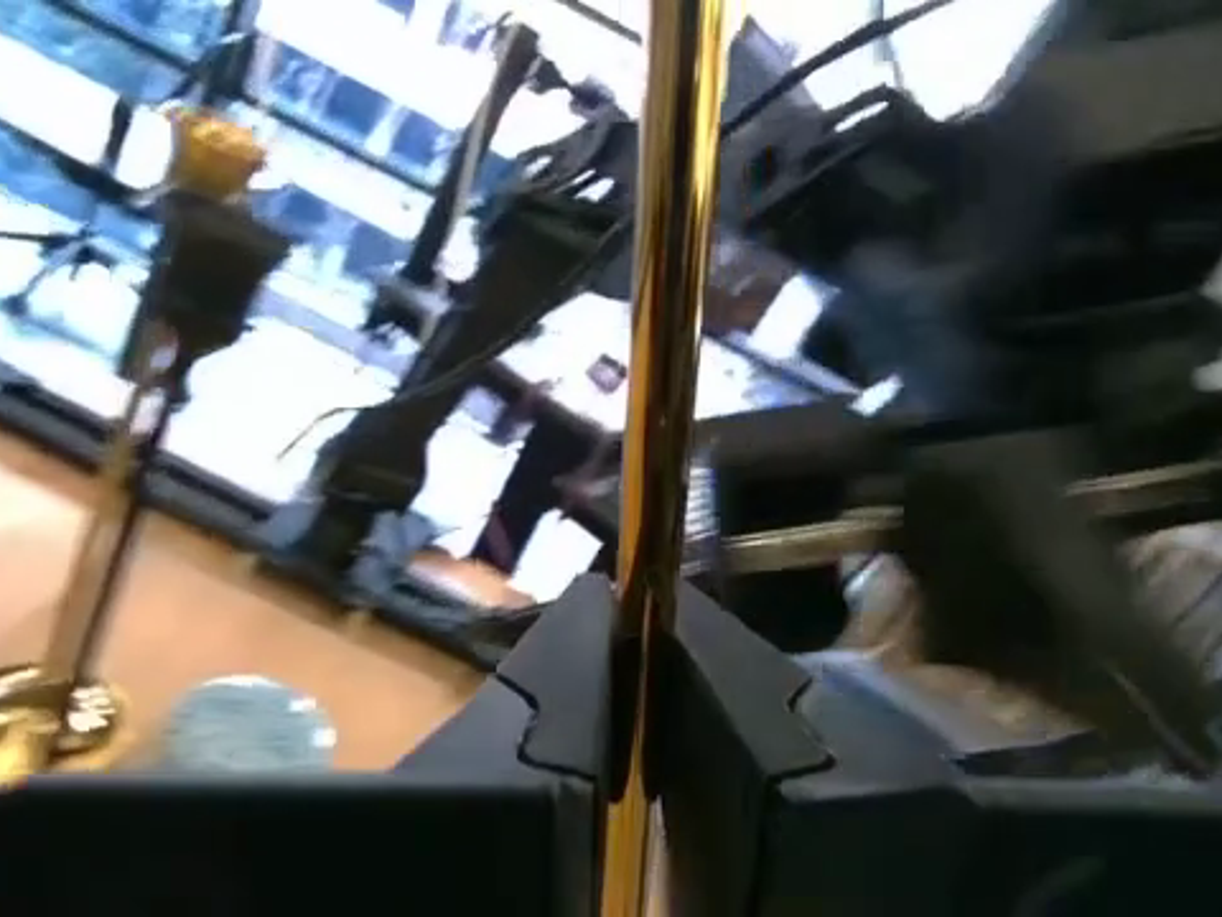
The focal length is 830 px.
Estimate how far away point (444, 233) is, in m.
1.215
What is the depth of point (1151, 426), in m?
0.187
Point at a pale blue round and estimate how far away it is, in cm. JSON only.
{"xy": [253, 727], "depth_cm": 32.3}
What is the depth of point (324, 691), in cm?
63.8
